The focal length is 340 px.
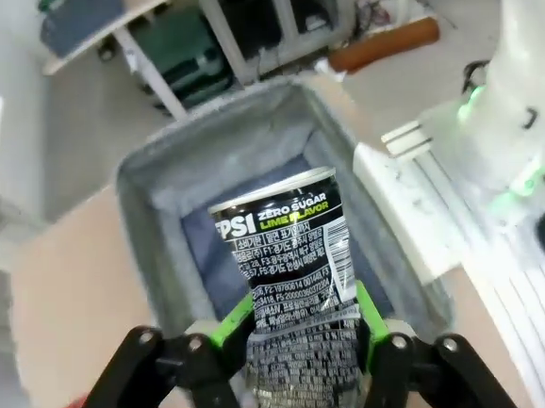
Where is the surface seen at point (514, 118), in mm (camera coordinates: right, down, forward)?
(286, -105, 327)

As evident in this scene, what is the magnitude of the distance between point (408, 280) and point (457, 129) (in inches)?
12.60

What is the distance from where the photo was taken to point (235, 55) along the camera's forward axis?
1363 mm

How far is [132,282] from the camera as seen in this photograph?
38.6 centimetres

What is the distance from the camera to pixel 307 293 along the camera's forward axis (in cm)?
12.0

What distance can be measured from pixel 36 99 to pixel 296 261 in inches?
102.95

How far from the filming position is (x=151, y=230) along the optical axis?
343 mm

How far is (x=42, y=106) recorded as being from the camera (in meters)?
2.01

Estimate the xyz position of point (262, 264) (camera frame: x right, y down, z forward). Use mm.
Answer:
(-3, 21, 117)

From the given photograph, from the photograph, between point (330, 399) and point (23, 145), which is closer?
point (330, 399)

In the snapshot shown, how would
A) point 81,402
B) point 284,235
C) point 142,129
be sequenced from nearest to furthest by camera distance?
point 284,235 < point 81,402 < point 142,129

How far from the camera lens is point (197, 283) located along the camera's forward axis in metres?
0.35

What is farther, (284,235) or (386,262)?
(386,262)

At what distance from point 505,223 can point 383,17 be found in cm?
149.8

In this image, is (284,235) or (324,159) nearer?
(284,235)

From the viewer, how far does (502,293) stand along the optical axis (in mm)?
401

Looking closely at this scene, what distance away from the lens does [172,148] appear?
338 millimetres

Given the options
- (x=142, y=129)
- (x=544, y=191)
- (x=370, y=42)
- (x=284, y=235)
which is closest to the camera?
(x=284, y=235)

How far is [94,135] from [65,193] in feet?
1.23

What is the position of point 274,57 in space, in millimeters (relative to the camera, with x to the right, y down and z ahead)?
(7, -666, 1464)

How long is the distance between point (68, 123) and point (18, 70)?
675 mm

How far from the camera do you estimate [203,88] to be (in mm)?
1469

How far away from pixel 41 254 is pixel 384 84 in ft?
4.68
